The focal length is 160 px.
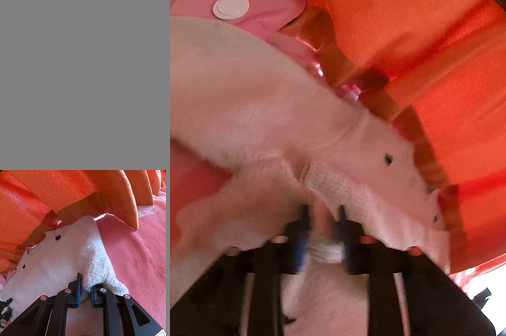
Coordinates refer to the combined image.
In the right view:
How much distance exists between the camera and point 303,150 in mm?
135

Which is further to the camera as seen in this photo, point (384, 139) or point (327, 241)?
point (384, 139)

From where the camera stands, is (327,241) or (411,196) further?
(411,196)

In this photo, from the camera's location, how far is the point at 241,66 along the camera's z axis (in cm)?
11.3

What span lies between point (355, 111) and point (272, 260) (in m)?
0.192

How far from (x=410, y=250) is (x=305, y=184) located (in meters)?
0.089

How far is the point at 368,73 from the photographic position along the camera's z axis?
20.5cm

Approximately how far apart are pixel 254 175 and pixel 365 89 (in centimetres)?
21.8

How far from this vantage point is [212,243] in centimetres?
7.0

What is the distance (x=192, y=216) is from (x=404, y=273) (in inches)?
5.18

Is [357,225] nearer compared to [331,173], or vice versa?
[357,225]

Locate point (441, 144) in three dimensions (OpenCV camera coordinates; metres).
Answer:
(0.188, -0.042, 0.243)

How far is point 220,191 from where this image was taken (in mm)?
89

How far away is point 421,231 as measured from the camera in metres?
0.225

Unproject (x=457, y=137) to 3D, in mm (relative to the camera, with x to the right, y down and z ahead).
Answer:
(212, -52, 218)

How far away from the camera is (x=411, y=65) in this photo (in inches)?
6.98

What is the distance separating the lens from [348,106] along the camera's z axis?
0.201m
